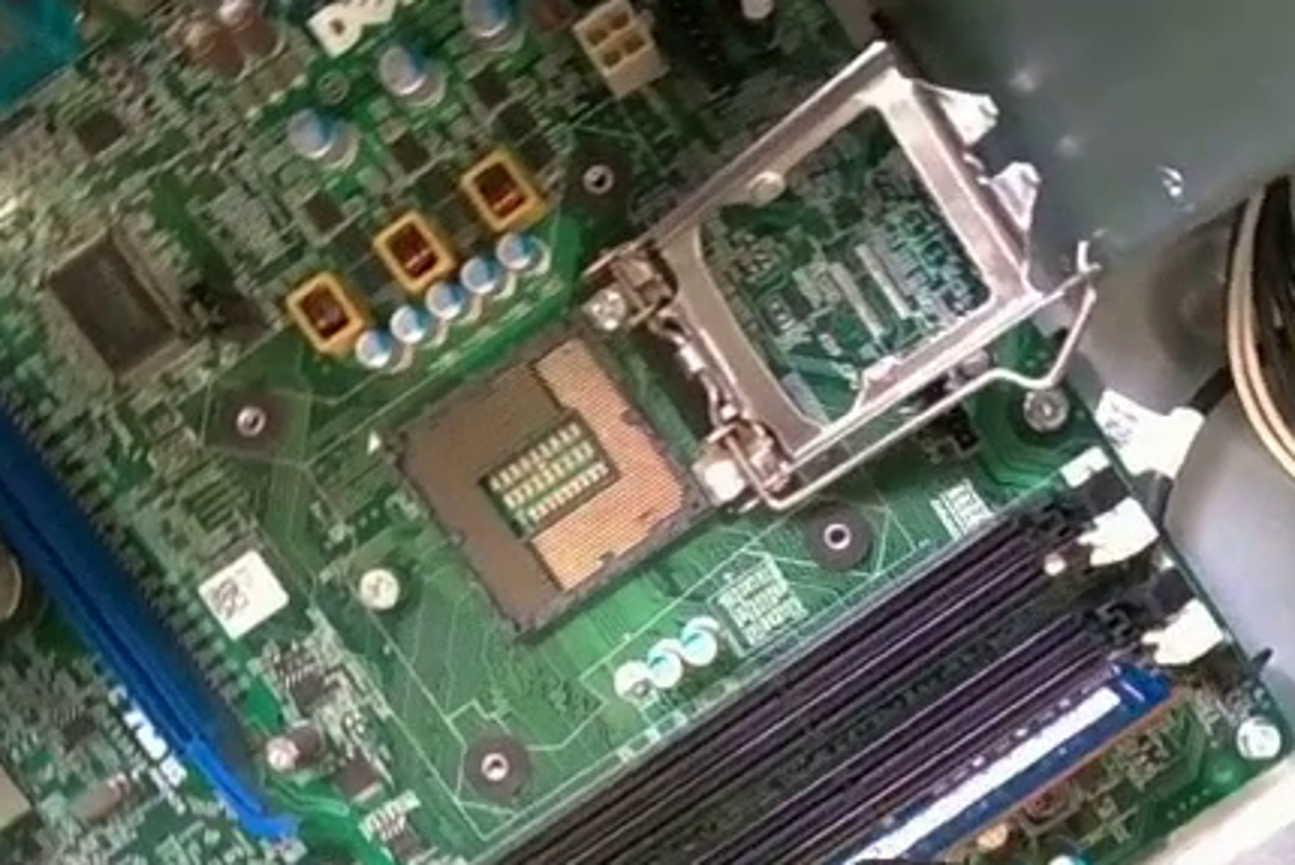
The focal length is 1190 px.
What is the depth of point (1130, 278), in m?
0.219
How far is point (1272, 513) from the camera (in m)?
0.224
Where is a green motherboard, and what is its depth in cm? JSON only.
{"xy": [185, 245], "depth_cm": 20.6}
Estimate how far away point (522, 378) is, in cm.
20.6
